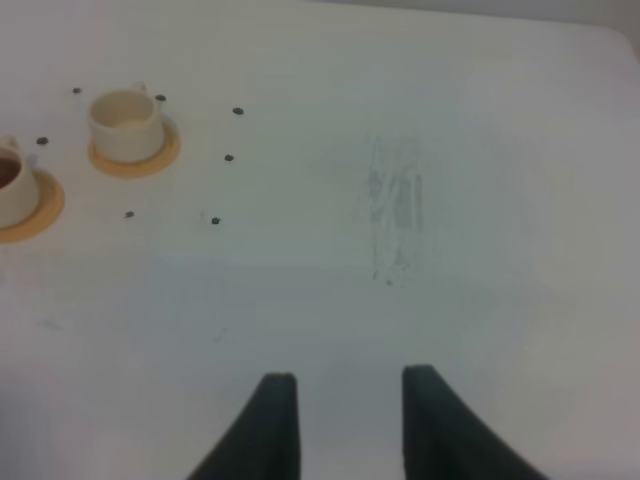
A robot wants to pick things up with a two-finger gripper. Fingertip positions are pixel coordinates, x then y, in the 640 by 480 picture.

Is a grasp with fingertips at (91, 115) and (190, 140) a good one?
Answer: Yes

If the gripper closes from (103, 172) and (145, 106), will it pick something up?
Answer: Yes

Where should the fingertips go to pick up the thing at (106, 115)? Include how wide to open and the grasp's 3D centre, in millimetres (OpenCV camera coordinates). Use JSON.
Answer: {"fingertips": [[80, 147], [178, 129]], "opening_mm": 74, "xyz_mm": [-146, -82, 471]}

